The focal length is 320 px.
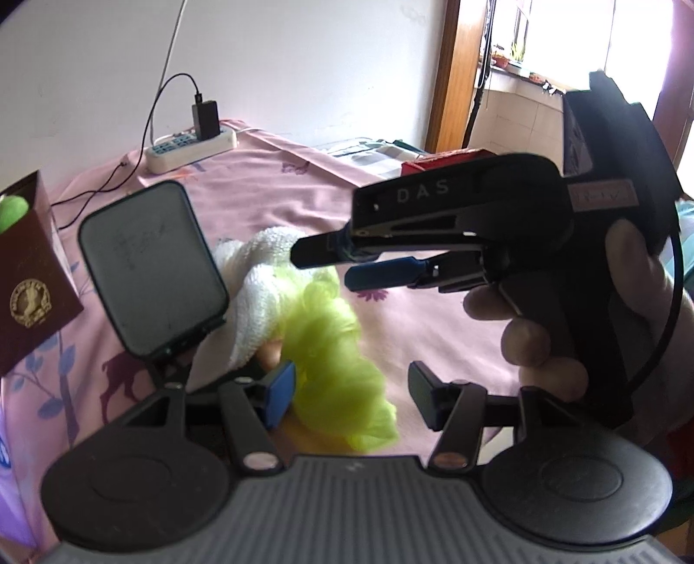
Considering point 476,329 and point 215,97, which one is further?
point 215,97

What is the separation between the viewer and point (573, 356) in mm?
112

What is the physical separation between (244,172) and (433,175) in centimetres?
41.0

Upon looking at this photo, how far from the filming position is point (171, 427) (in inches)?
2.63

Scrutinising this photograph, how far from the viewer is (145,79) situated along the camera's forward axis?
0.472m

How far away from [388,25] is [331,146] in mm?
530

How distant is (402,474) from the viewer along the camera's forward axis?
56mm

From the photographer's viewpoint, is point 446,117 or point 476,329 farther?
point 446,117

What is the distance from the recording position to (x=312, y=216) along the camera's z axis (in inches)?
13.76

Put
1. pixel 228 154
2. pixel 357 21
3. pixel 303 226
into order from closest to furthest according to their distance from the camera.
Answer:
pixel 303 226
pixel 228 154
pixel 357 21

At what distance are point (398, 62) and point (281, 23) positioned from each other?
21.21 inches

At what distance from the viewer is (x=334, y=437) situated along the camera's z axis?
175 mm

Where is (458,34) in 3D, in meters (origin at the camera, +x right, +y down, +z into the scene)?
(0.435, -1.104, 1.029)

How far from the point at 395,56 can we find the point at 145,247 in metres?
1.201

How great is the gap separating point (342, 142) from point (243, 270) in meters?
0.882

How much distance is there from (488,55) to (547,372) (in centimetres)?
177.2

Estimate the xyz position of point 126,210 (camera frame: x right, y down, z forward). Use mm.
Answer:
(-123, -41, 135)

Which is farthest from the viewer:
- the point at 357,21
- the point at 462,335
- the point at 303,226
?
the point at 357,21

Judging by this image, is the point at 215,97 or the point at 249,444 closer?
the point at 249,444

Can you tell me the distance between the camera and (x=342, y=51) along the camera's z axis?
808 mm

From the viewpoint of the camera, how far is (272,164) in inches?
18.55

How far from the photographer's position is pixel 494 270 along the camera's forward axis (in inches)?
5.45

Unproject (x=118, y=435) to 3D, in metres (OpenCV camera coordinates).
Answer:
(-0.058, 0.035, 0.056)
